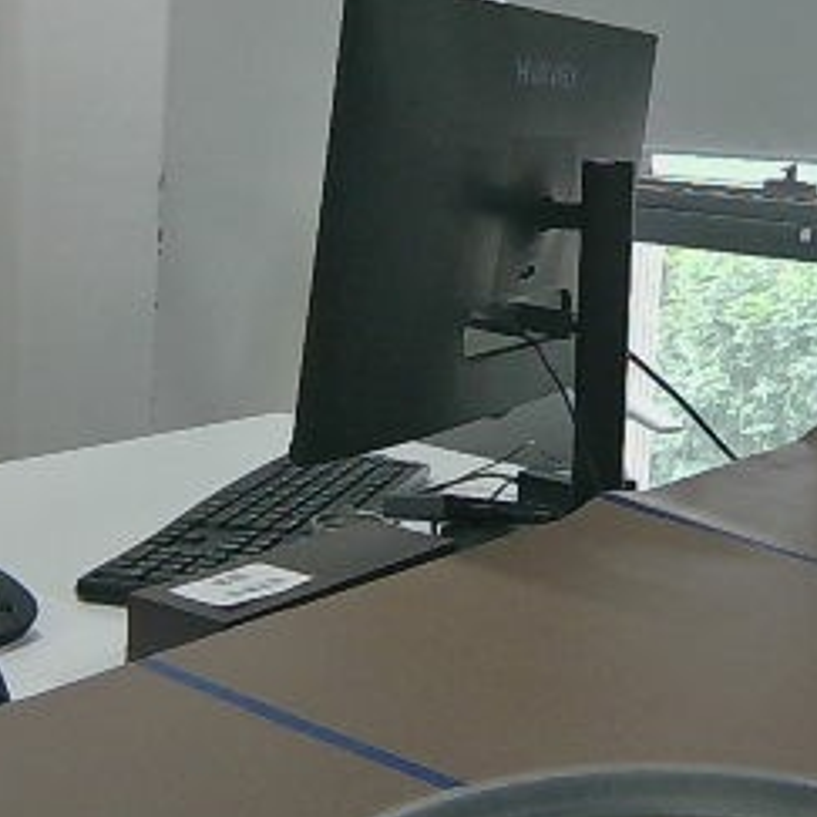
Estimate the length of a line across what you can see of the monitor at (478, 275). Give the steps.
Real size ≈ 31.2 cm
Endpoints: (461, 423), (511, 6)
Size in the image = √((511 − 461)² + (423 − 6)²) = 420 px
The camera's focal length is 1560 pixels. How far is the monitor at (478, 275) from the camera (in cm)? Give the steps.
Distance from the camera = focal length × real size ÷ size in the image = 1560 × 31.2 ÷ 420 = 115.9 cm
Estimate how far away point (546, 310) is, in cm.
124.3
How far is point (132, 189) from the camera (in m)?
2.342
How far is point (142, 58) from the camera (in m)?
2.323
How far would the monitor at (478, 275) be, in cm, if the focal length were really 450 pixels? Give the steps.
Distance from the camera = focal length × real size ÷ size in the image = 450 × 31.2 ÷ 420 = 33.4 cm
